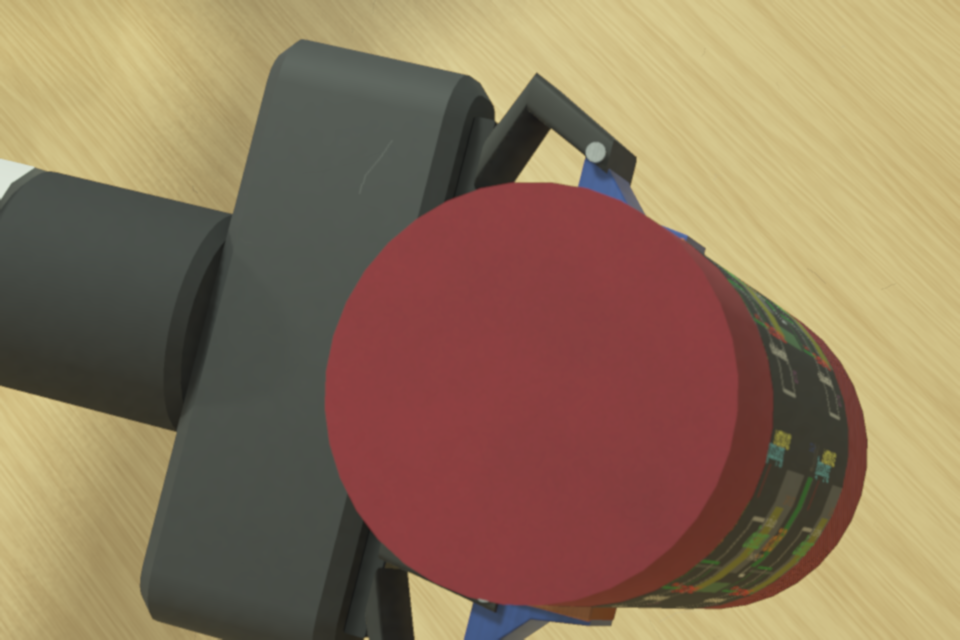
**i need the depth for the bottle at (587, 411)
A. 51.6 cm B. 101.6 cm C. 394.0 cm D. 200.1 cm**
A

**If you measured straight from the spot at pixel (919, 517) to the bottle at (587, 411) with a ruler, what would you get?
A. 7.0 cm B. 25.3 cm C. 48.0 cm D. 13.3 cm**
C

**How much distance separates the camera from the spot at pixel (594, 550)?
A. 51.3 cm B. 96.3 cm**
A

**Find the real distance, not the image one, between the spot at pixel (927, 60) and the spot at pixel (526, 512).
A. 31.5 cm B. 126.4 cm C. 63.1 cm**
C

